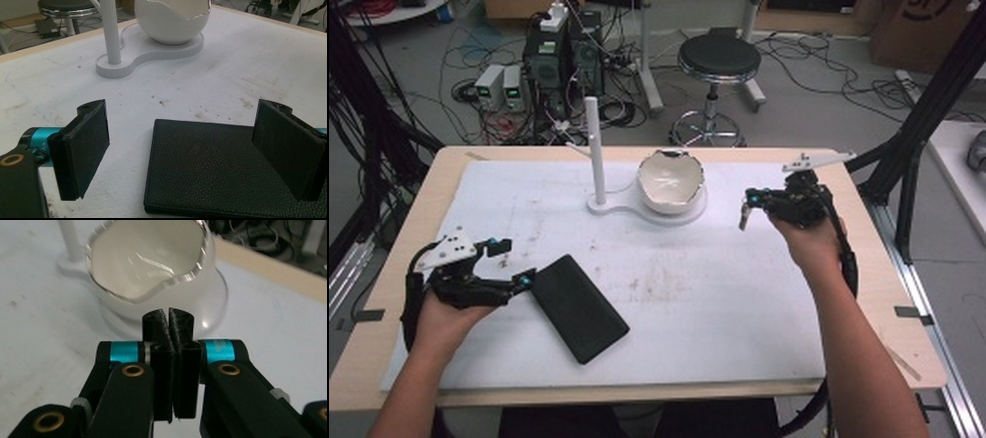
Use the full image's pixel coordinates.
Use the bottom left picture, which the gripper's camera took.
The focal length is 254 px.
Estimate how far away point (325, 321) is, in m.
0.299
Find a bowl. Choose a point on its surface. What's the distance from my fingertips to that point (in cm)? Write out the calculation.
Where the fingertips would meet: pixel (165, 359), depth: about 11.2 cm
Bowl: pixel (155, 257), depth: about 31.1 cm
Forward = object depth - fingertip depth = 31.1 - 11.2 = 19.9 cm
Right of the fingertips: about 0.4 cm
Down from the fingertips: about -11.3 cm
Distance = sqrt(forward^2 + right^2 + down^2) = sqrt(19.9^2 + 0.4^2 + (-11.3)^2) = 22.9 cm
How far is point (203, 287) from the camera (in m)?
0.248
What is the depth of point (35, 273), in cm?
38.1
